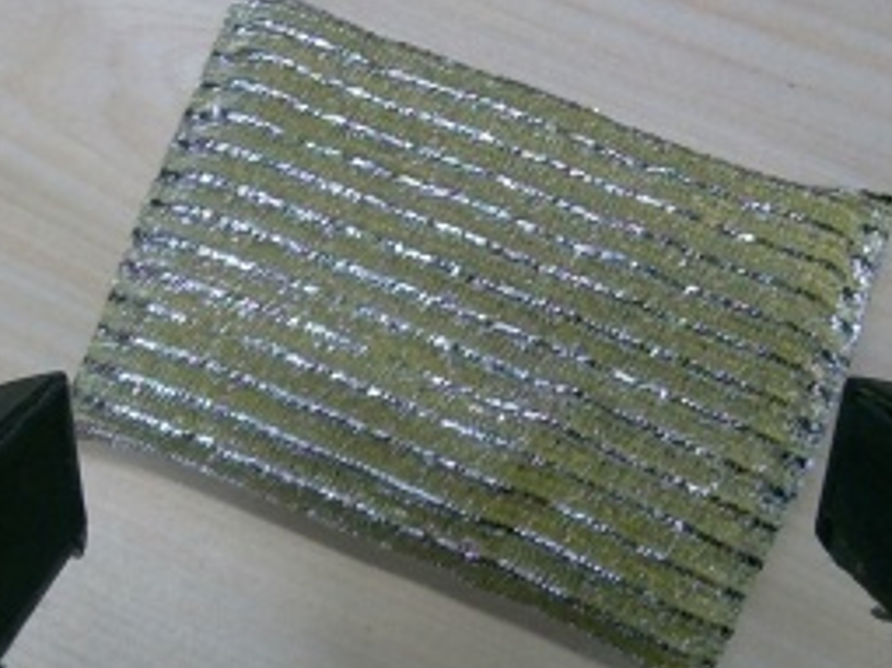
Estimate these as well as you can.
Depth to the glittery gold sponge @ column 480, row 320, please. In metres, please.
I'd say 0.127 metres.

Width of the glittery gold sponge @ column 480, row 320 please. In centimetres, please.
It measures about 8.3 centimetres.

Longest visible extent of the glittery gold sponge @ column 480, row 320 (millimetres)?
Around 122 millimetres long.

